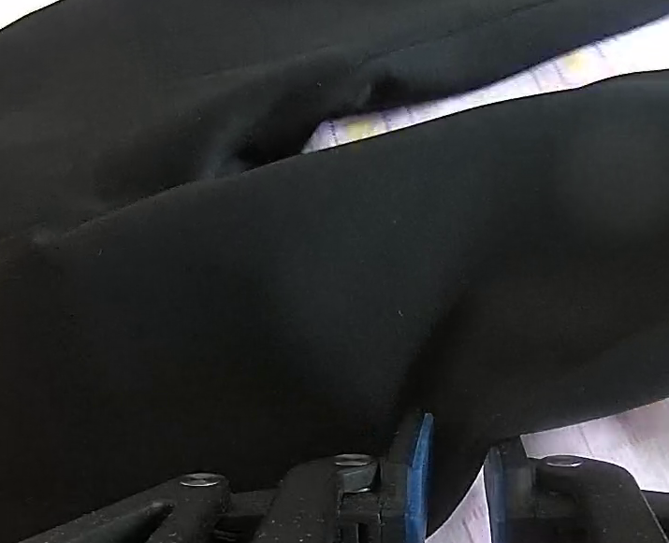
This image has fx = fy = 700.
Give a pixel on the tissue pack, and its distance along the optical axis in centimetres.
This photo doesn't show any tissue pack.
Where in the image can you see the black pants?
x=299, y=244
